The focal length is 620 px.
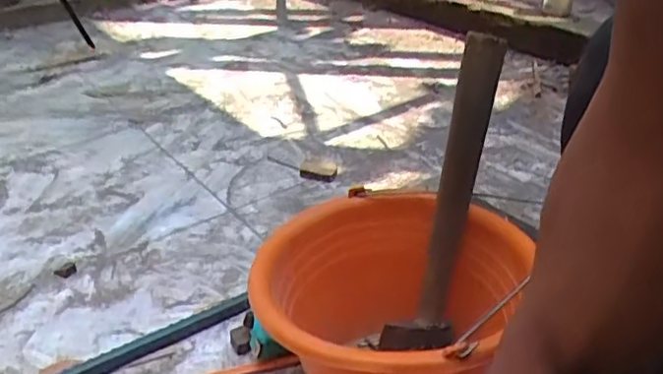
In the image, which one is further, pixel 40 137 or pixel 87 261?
pixel 40 137

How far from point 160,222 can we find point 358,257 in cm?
38.1

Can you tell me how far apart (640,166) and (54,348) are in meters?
0.664

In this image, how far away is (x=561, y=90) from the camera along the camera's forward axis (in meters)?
1.184

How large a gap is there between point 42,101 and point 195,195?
0.552 meters

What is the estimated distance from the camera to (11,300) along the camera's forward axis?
0.787m

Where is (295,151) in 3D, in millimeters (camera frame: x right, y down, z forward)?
(-60, -60, 1036)

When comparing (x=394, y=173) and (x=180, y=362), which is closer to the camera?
(x=180, y=362)

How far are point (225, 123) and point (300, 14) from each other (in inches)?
15.06

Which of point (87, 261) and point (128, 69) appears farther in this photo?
point (128, 69)

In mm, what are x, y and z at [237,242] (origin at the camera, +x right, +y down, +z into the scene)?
(-129, 76, 855)

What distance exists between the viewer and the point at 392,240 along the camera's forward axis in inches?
26.76

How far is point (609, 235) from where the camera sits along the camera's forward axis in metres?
0.267

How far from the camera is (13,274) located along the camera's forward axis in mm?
830

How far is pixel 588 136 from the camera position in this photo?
0.279 meters

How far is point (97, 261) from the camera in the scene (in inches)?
33.57

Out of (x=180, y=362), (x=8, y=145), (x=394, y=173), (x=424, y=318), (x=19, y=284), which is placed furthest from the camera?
(x=8, y=145)

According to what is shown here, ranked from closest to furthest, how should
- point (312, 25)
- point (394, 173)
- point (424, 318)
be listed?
1. point (424, 318)
2. point (394, 173)
3. point (312, 25)

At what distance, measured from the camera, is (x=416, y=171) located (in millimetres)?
969

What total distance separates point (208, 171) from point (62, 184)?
0.239 metres

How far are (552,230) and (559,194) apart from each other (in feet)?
0.059

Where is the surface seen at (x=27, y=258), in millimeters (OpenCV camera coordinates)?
(-419, 98, 860)

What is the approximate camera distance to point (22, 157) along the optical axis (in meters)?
1.112
